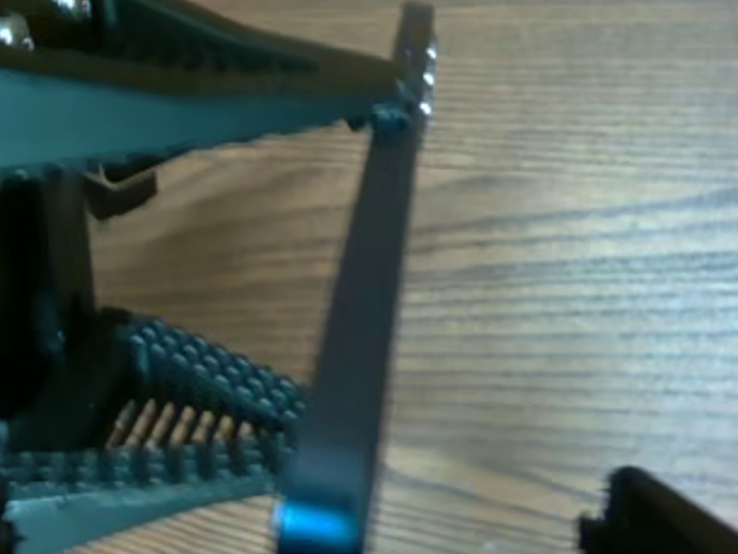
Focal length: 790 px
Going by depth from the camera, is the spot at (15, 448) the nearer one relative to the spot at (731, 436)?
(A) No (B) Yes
B
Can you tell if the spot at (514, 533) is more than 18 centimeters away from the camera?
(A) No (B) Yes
B
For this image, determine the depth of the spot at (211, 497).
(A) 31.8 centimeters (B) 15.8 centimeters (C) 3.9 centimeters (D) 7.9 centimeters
B
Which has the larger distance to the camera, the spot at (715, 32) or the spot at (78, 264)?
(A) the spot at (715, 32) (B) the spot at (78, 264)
A
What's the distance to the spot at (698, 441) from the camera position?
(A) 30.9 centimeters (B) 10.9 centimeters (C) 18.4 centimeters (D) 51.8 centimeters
A
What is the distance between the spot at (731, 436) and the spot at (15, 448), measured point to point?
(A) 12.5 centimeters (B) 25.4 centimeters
B
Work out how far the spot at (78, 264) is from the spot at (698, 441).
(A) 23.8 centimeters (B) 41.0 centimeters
A
